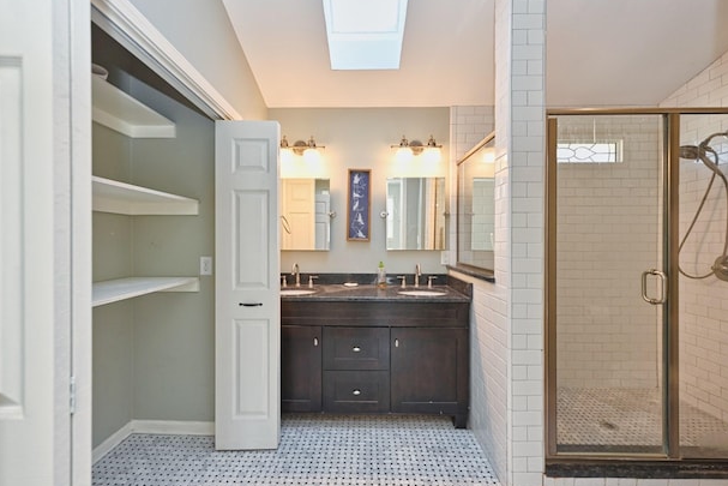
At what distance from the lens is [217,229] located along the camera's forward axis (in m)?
2.18

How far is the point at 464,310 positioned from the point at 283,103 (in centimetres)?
218

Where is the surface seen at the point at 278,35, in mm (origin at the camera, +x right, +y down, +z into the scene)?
(-574, -1400, 2452)

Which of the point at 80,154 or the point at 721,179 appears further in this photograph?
the point at 721,179

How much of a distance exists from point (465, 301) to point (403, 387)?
2.35 feet

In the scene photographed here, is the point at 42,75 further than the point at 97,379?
No

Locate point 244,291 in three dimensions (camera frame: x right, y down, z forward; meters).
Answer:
(-0.72, 0.29, 2.21)

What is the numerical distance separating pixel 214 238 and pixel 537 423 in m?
2.10

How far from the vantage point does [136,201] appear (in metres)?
2.11

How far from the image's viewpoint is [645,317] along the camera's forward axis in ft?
6.90

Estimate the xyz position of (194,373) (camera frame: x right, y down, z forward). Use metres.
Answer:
(-1.10, 0.85, 2.39)

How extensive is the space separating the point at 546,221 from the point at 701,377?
1455mm

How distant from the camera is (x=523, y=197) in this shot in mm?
1838

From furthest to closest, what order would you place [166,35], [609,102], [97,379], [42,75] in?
[609,102], [97,379], [166,35], [42,75]

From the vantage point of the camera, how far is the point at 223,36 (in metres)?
2.20

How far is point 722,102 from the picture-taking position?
2.44 meters

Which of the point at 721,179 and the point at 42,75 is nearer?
the point at 42,75

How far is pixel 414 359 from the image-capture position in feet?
8.23

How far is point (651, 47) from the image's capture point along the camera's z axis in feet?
7.94

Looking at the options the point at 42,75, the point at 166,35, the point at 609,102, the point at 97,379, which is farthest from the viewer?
the point at 609,102

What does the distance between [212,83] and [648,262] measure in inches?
103

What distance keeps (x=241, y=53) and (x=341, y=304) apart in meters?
1.84

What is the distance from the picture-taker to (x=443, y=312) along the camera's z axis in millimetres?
2511
